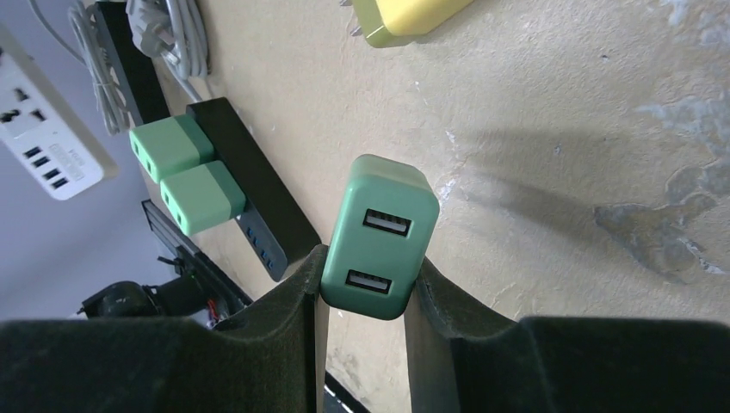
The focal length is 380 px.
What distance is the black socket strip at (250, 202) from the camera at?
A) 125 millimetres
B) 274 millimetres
B
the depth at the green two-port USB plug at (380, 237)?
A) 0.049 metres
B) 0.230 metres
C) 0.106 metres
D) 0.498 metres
C
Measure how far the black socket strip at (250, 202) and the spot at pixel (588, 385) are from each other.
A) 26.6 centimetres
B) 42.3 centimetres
A
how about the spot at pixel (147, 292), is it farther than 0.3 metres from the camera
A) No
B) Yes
B
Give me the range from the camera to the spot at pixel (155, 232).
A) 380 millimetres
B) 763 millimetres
B
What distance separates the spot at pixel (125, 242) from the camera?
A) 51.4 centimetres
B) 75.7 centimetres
B
